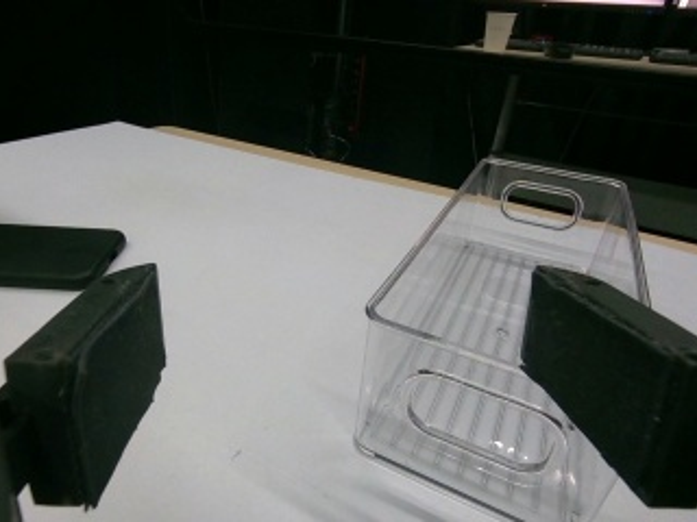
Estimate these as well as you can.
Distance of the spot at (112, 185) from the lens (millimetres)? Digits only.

460

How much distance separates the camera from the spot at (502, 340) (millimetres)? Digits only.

294

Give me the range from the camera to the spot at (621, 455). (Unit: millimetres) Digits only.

80

